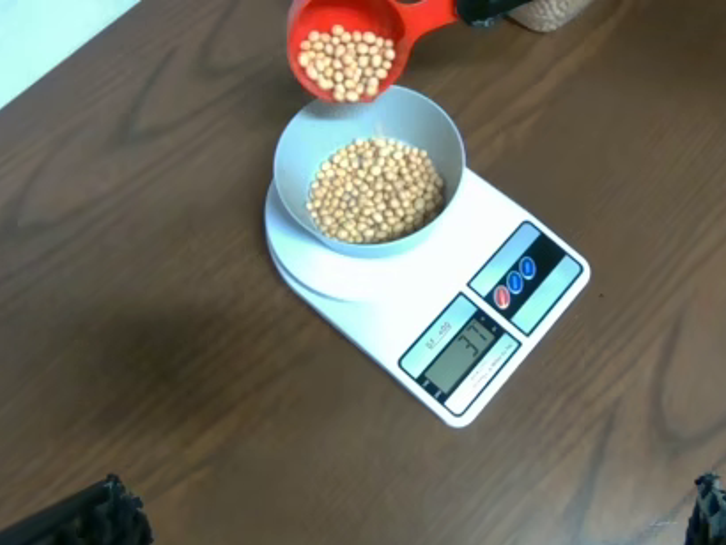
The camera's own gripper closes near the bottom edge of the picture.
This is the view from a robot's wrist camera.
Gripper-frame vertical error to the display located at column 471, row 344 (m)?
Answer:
down 0.116 m
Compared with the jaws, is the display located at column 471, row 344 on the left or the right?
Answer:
right
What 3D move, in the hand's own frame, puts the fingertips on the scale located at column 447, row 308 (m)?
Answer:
right 0.020 m; down 0.096 m; forward 0.288 m
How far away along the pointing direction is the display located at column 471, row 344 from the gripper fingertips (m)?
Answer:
~0.274 m
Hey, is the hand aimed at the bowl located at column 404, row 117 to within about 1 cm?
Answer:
no
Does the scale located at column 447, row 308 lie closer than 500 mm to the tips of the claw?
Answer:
yes
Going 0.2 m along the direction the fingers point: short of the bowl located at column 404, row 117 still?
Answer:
yes
